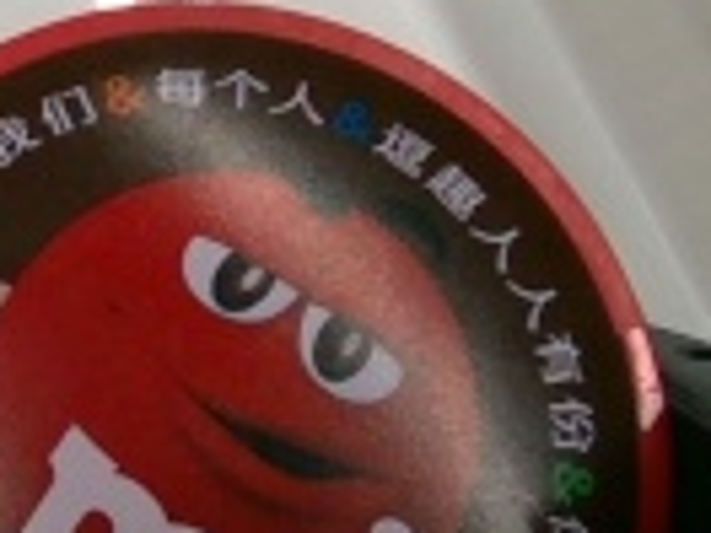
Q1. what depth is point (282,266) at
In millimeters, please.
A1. It's 79 mm away.

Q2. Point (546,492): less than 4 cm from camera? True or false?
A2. False

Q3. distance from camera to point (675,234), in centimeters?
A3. Maybe 19.8 cm.

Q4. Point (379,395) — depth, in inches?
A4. I'd say 3.1 in.

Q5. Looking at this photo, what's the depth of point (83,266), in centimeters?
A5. Its depth is about 7.7 cm.

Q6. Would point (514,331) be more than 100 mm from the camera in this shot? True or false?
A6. False

